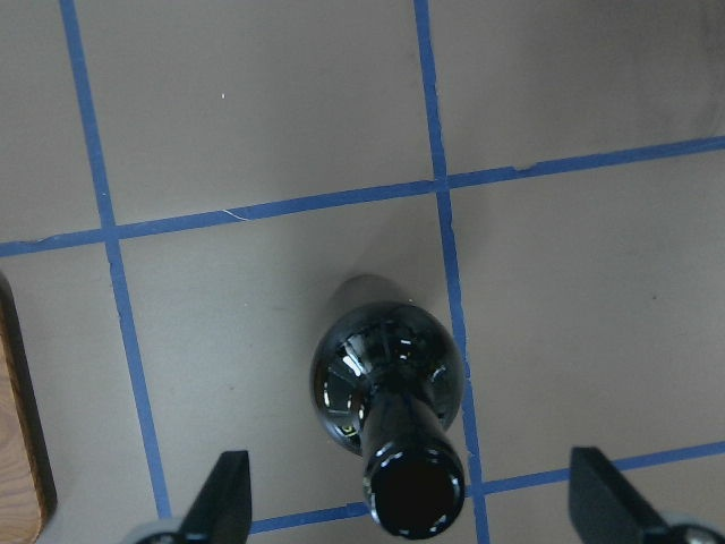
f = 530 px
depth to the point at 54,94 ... 36.6 cm.
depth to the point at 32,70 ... 36.3 cm.
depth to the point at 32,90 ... 36.5 cm.
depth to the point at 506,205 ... 38.7 cm.
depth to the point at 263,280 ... 38.6 cm.
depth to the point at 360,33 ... 37.0 cm.
